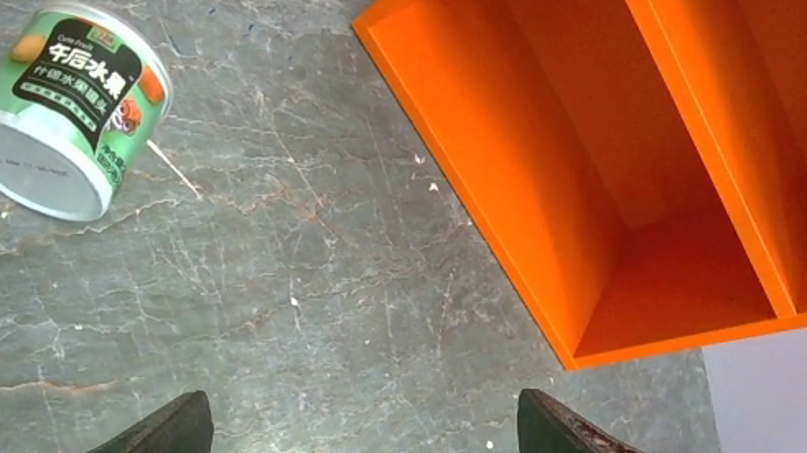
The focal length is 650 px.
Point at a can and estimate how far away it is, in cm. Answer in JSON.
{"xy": [58, 122], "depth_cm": 24.5}
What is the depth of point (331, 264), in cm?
41.5
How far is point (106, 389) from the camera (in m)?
0.30
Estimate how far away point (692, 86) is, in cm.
39.2
